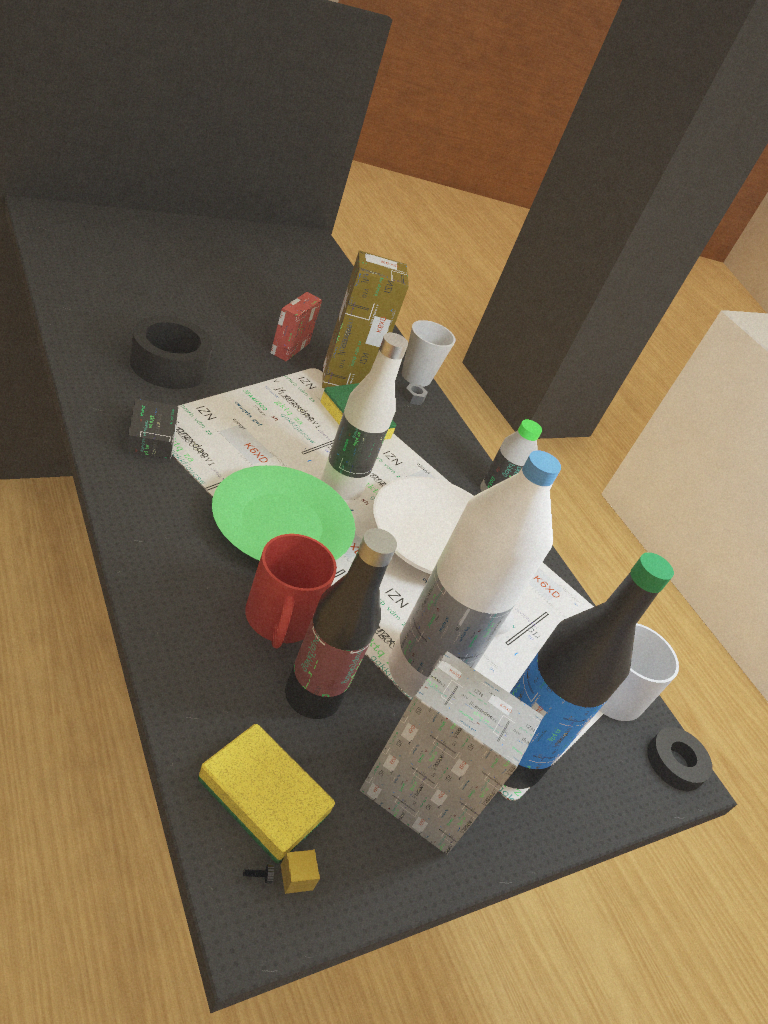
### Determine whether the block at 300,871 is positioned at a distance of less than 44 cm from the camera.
no

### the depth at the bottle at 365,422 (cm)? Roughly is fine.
100

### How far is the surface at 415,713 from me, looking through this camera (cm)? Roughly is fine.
69

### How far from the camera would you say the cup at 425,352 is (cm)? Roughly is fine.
130

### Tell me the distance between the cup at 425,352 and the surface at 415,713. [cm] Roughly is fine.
74

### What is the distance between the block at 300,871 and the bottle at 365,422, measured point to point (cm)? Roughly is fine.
52

